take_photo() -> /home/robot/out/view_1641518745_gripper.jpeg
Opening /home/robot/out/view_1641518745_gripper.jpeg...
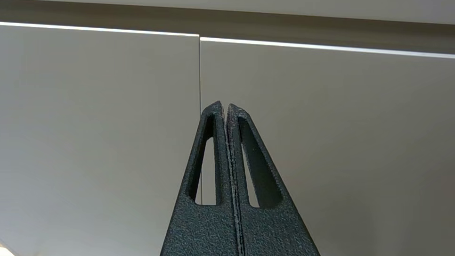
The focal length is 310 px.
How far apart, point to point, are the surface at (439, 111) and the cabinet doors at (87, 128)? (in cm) 37.9 centimetres
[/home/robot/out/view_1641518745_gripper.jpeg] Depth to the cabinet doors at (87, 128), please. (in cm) 36.4 centimetres
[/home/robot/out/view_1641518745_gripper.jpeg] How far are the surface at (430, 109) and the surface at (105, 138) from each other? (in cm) 35.4 centimetres
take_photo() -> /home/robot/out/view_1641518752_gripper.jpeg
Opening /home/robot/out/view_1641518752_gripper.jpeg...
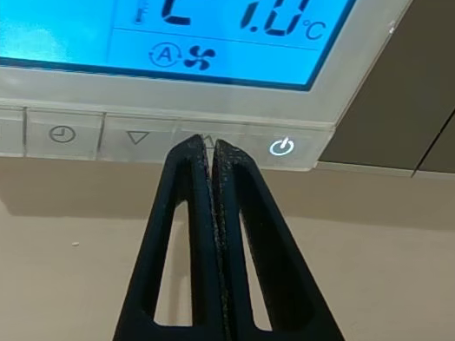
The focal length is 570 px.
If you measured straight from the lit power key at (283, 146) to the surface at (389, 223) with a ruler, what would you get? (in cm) 8.2 centimetres
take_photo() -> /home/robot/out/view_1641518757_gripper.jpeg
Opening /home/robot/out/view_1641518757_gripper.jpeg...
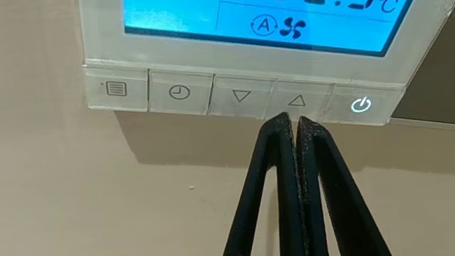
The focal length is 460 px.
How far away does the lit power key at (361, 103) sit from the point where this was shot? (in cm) 12.7 centimetres
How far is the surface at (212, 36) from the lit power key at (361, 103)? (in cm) 4.7 centimetres
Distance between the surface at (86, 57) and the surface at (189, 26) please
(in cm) 2.6 centimetres
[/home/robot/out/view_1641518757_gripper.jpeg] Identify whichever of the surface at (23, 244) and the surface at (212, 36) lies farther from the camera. the surface at (23, 244)
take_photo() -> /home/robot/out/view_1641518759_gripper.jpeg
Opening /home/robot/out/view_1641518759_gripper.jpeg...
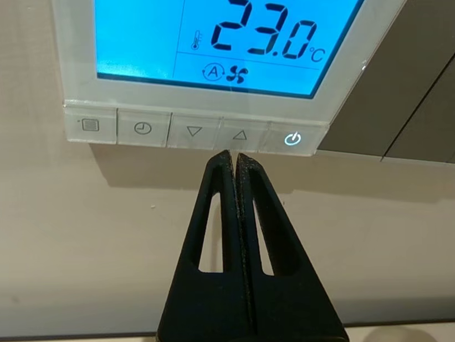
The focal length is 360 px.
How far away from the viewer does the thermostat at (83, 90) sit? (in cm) 10.0 centimetres
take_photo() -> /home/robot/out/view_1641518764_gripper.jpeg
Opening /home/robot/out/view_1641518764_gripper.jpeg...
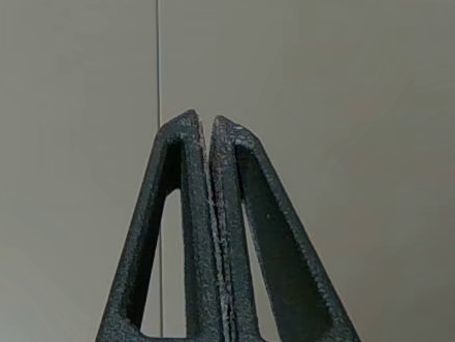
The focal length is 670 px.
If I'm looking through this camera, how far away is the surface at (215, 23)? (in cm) 28.5 centimetres
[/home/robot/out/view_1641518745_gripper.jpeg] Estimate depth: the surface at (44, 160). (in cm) 42.1 centimetres
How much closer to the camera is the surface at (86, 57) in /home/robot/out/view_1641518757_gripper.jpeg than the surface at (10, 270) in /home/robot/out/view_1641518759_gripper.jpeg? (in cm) 9.3 centimetres
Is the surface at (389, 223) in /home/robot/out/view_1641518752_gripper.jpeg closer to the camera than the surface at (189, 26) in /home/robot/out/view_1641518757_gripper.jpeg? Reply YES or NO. NO
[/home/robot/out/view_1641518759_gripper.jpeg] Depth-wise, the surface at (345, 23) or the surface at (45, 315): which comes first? the surface at (345, 23)
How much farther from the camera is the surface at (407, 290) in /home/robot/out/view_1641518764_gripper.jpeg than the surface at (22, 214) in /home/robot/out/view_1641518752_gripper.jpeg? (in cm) 24.7 centimetres
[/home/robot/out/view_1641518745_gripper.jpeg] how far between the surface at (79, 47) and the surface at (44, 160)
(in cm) 22.4 centimetres
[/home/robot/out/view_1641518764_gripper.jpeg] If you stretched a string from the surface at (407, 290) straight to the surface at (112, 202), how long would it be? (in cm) 18.1 centimetres
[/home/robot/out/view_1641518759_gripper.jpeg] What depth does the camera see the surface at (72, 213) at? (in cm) 17.1 centimetres
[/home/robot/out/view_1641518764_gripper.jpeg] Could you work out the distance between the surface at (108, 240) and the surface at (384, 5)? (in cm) 21.2 centimetres
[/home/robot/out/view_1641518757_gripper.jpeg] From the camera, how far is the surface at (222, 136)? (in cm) 16.1 centimetres
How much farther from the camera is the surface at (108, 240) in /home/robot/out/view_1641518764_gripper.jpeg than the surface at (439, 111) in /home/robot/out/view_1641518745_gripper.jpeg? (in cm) 9.0 centimetres
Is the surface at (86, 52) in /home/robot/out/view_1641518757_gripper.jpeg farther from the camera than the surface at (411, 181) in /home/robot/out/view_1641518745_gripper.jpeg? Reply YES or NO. NO
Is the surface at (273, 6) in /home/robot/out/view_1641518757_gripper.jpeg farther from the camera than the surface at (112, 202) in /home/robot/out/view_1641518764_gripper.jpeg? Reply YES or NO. NO
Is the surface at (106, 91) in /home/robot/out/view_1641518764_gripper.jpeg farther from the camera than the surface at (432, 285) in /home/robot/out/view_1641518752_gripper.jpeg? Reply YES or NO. YES
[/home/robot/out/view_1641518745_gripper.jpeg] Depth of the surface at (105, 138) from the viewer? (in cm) 37.5 centimetres
